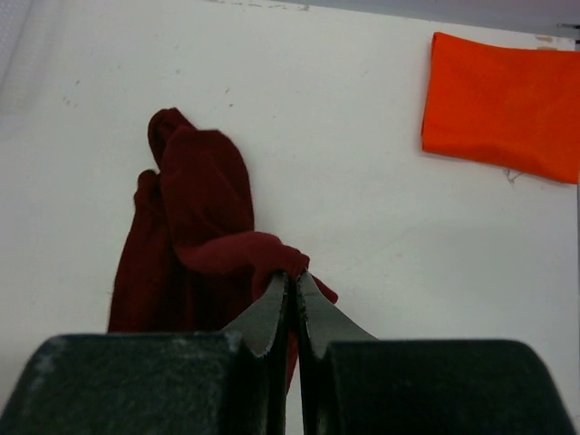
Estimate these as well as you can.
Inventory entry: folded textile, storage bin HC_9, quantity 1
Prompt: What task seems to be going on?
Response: The gripper seems to be handling a crumpled dark red cloth, perhaps to fold it.

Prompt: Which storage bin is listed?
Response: HC_9

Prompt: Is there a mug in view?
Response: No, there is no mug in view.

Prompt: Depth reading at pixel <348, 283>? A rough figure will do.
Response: The camera is separated from pixel <348, 283> by 492mm.

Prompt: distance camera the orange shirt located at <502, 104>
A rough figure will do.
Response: From where the picture was taken, the orange shirt located at <502, 104> is about 511mm away.

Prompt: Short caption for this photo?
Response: Gripper over fabric on a white table

